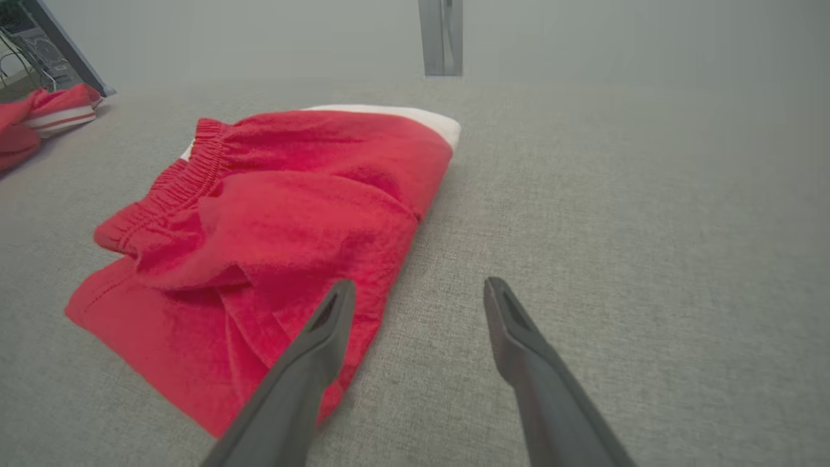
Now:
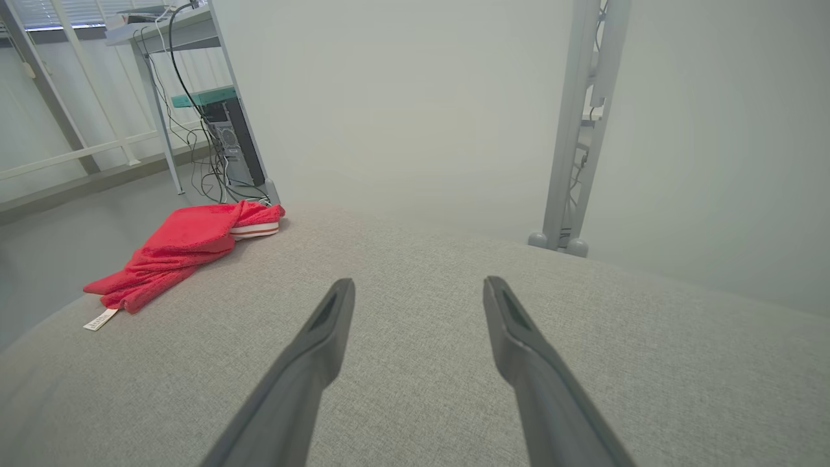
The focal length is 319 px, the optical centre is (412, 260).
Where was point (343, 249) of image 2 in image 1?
[171, 110]
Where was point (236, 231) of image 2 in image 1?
[35, 124]
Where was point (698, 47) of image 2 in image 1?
out of view
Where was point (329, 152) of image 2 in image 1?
[160, 24]
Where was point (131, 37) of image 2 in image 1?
out of view
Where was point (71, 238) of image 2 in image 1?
out of view
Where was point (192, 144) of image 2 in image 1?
[8, 77]
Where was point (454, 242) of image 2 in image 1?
[305, 76]
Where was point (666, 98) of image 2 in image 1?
out of view
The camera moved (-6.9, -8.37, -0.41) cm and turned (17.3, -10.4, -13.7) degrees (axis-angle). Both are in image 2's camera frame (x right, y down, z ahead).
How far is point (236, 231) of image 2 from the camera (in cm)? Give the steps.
Same point in image 1: (35, 124)
Lens distortion: too large to triangulate
Depth by eye ≈ 44.7 cm
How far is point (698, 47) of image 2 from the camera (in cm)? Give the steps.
Same point in image 1: out of view, so can't triangulate
Depth by eye ≈ 40.9 cm
